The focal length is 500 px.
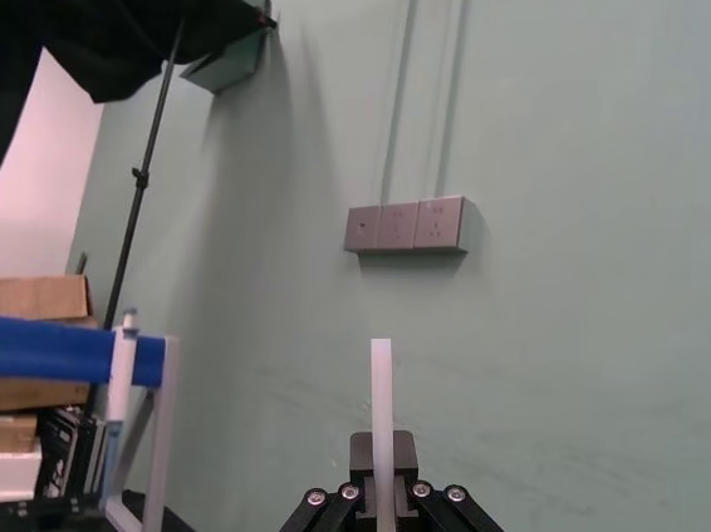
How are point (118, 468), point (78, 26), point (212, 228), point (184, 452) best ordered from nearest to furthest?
point (118, 468) < point (78, 26) < point (184, 452) < point (212, 228)

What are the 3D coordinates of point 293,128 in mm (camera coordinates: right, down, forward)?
(-159, -351, 1262)

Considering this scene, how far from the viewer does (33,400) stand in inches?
65.81

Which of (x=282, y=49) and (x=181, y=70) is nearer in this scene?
(x=282, y=49)

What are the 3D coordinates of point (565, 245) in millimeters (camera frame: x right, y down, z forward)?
(300, -30, 707)

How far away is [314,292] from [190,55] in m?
0.75

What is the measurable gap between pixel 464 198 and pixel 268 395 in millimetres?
625

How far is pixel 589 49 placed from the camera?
2.444 ft

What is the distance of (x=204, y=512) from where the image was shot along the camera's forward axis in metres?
1.19

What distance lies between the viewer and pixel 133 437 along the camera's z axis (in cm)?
73.1

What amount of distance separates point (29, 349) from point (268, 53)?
1.13 m

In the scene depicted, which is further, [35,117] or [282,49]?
[35,117]

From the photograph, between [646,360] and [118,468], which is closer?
[646,360]

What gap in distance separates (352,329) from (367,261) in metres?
0.14

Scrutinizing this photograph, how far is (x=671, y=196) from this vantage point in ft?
2.05

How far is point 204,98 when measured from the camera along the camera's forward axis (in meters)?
1.70

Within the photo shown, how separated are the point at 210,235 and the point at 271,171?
0.31m

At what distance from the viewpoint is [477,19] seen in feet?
2.98

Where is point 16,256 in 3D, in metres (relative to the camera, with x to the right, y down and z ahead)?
(-1.640, -0.046, 2.362)

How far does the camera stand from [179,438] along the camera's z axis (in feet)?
4.40

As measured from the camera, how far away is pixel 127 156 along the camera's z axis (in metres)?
2.19

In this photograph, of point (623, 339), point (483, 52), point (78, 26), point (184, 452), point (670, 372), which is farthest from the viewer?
point (184, 452)

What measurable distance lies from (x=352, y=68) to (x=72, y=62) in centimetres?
67.7
